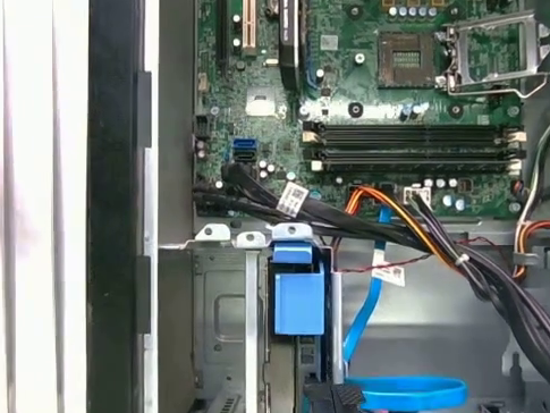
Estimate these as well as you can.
**Question:** how far the spot at [468, 252] from the spot at [262, 180]
(in cm) Number only.
**Answer:** 15.4

**Question:** how far the spot at [298, 348] from the spot at [381, 220]
(in cm) Number only.
**Answer:** 12.8

**Question:** how far the spot at [42, 199] from the spot at [443, 11]
(in cm) Number only.
**Answer:** 34.8

**Question:** What's the z-distance of the spot at [159, 239] from the camera? (in cm) Number only.
**Answer:** 19.4

